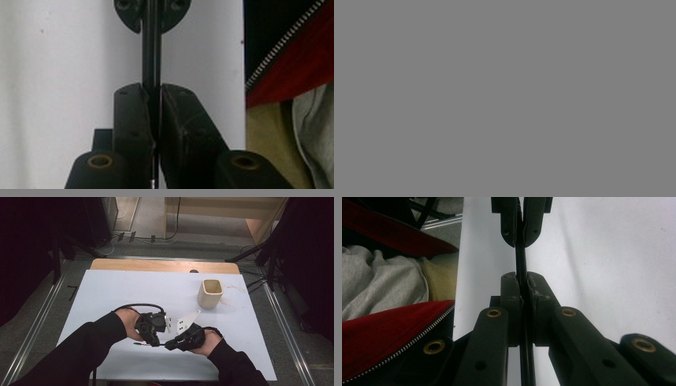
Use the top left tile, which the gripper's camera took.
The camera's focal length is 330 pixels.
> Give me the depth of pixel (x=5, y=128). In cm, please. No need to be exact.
approx. 17 cm
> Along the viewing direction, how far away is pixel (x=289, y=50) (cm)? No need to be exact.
approx. 22 cm
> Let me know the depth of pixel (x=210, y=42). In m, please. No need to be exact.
approx. 0.21 m
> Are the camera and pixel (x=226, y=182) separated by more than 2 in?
yes
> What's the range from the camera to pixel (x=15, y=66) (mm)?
approx. 171 mm
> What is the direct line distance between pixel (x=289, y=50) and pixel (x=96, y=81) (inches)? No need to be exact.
approx. 5 in
